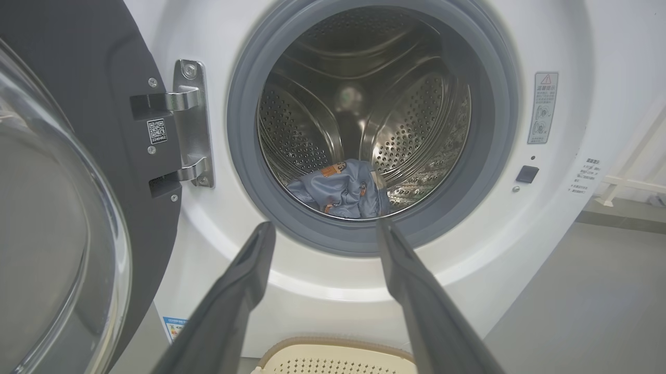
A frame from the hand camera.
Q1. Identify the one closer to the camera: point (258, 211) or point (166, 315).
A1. point (258, 211)

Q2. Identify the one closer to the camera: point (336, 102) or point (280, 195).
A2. point (280, 195)

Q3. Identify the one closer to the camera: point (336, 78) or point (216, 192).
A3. point (216, 192)

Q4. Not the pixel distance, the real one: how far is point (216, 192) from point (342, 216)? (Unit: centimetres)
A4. 20.9

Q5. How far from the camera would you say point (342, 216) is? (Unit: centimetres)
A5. 43.4

